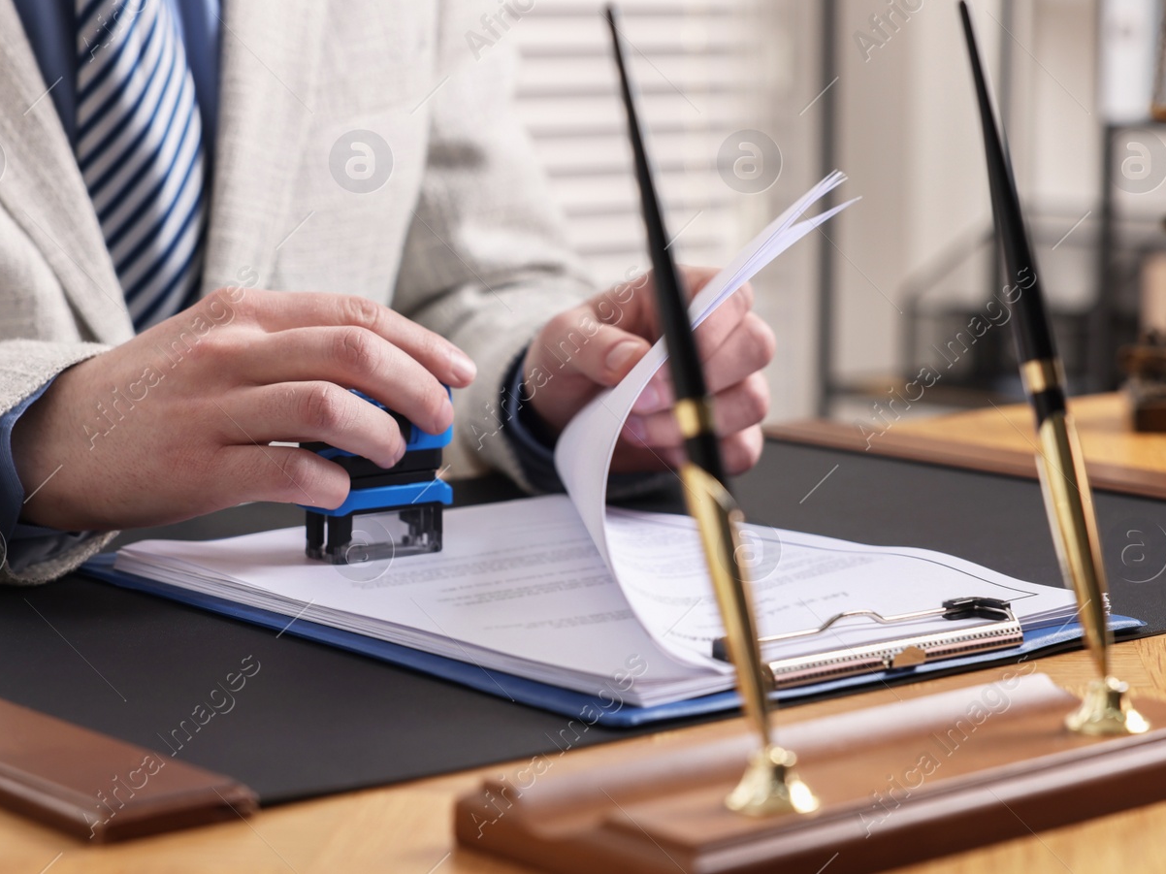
nearest to cam (the black pen with gold trim at [710, 494]|the blue document folder at [563, 695])	the black pen with gold trim
Euclidean the spot at [470, 664]–the black pen with gold trim at [710, 494]	17.0 cm
3D dist the metal clip on folder at [893, 648] to the blue document folder at [563, 695]	10.4 cm
the metal clip on folder at [893, 648] range from camera	74.5 cm
the spot at [1046, 611] → the spot at [219, 482] length	29.7 cm
